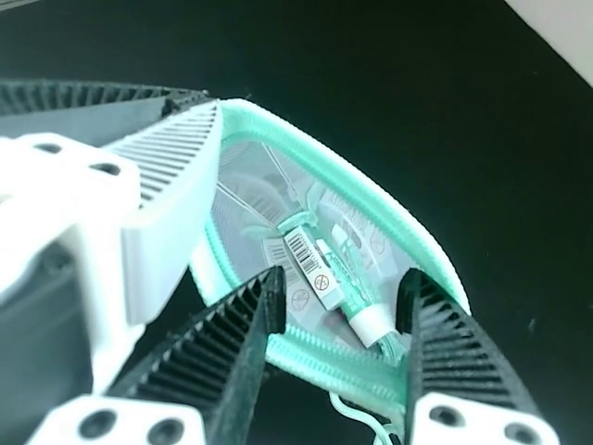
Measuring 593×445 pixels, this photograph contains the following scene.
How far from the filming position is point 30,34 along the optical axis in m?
0.38

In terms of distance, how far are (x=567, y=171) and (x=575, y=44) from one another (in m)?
0.14

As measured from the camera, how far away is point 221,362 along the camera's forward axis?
98 millimetres

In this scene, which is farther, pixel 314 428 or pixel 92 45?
pixel 92 45

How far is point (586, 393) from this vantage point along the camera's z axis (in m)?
0.29

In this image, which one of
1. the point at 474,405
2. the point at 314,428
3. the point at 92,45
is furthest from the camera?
the point at 92,45

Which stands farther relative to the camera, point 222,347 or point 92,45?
point 92,45

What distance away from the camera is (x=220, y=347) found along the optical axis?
101 mm

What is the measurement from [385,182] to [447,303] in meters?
0.26

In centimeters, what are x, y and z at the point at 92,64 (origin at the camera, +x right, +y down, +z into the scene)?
(-18.2, -13.8, 38.2)

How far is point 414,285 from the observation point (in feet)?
0.38

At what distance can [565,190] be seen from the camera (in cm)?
35.3

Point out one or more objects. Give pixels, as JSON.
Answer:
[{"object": "white barcoded tube", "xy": [324, 273]}]

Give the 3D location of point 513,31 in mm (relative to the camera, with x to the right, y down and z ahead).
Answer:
(217, -183, 417)

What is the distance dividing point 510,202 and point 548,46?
0.18 metres

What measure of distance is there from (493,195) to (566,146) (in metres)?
0.09

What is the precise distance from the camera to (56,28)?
39.0 cm

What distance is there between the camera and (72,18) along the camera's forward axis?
0.40 m
